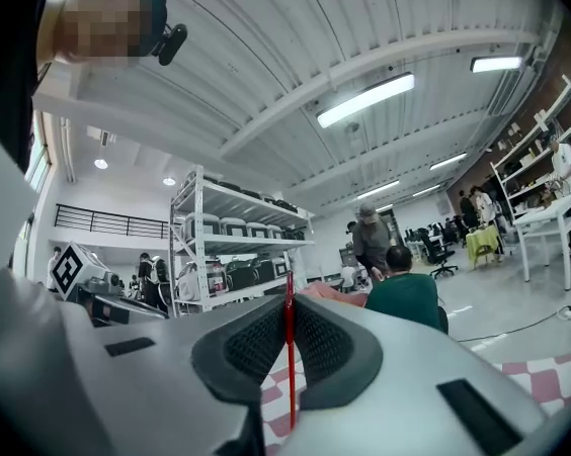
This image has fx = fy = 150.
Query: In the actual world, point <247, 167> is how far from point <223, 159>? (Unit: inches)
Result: 25.9 inches
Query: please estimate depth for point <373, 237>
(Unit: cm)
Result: 150.1 centimeters
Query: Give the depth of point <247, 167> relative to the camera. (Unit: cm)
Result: 261.3 centimeters
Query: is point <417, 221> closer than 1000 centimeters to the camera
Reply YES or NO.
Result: YES
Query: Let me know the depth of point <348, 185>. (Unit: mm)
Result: 4129 millimeters
